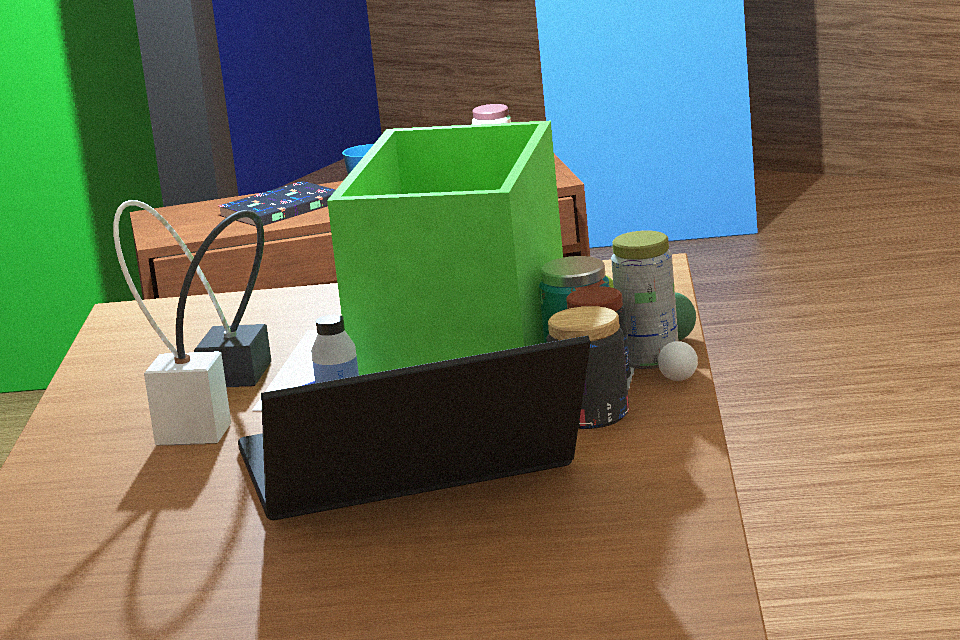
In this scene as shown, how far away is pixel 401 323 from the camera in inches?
98.34

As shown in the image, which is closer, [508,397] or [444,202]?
[508,397]

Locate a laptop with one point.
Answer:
(417, 428)

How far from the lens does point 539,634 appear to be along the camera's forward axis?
1932 mm

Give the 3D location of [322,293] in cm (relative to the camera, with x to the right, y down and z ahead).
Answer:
(-19.9, -3.3, 288.4)

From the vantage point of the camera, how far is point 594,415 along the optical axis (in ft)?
7.712

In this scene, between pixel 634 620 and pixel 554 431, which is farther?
pixel 554 431

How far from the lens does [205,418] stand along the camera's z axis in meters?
2.415

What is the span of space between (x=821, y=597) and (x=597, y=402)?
54.60 inches

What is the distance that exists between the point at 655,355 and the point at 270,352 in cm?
46.1

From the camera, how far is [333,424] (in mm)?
2116

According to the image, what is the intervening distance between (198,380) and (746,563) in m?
0.671

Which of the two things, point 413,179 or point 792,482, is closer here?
point 413,179

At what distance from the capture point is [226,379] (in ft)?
8.479

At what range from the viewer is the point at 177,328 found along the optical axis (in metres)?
2.392

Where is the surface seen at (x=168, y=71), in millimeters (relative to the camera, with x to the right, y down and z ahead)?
(-593, -473, 4343)

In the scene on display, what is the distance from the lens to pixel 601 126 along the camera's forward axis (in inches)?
212.26

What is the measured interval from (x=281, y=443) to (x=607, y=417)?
1.294 feet
